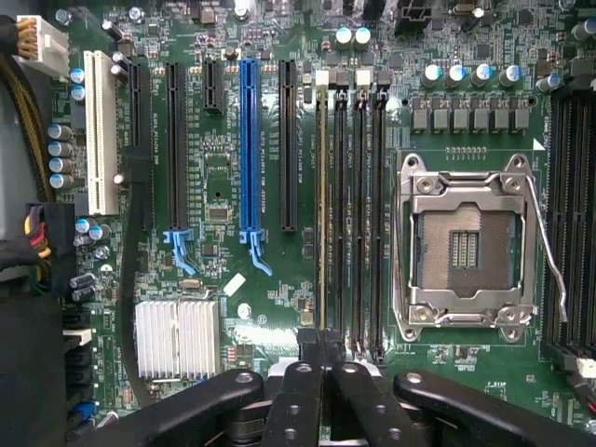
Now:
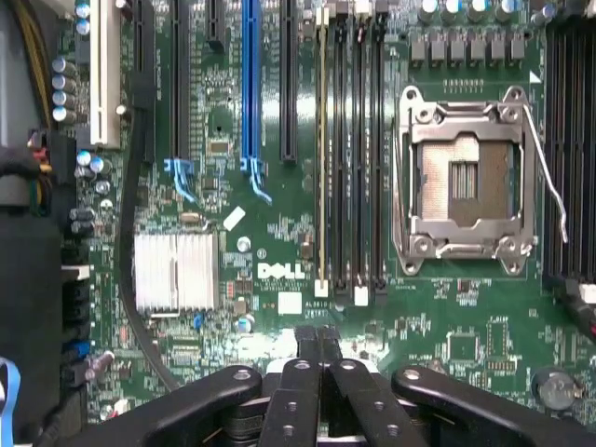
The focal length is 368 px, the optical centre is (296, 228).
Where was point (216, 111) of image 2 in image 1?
[215, 176]
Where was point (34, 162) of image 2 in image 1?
[33, 251]
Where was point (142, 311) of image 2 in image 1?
[145, 376]
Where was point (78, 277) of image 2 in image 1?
[80, 344]
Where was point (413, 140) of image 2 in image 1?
[415, 210]
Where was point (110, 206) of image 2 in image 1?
[110, 270]
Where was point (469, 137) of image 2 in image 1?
[471, 207]
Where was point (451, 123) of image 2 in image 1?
[453, 193]
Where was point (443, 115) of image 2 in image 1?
[445, 185]
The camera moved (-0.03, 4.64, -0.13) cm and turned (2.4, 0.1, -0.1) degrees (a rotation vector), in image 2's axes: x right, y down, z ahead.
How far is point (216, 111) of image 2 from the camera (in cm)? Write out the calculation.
Same point in image 1: (215, 176)
Lens distortion: small
Without the rotation = (215, 176) rotated by (-2.4, -0.1, 0.1) degrees = (215, 191)
Shift in y = 191 − 111 = 80 px
Pixels from centre = 191 − 228 = -37 px
Depth = (focal length × move down − pixels from centre × move ahead) / shift = (368 × 4.64 − (-37) × (-0.13)) / 80 = (1707.52 − 4.81) / 80 = 1702.71 / 80 = 21.3 cm
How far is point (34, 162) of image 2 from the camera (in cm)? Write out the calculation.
Same point in image 1: (33, 251)
Lens distortion: small
Without the rotation = (33, 251) rotated by (-2.4, -0.1, 0.1) degrees = (31, 266)
Shift in y = 266 − 162 = 104 px
Pixels from centre = 266 − 228 = 38 px
Depth = (focal length × move down − pixels from centre × move ahead) / shift = (368 × 4.64 − 38 × (-0.13)) / 104 = (1707.52 − (-4.94)) / 104 = 1712.46 / 104 = 16.5 cm
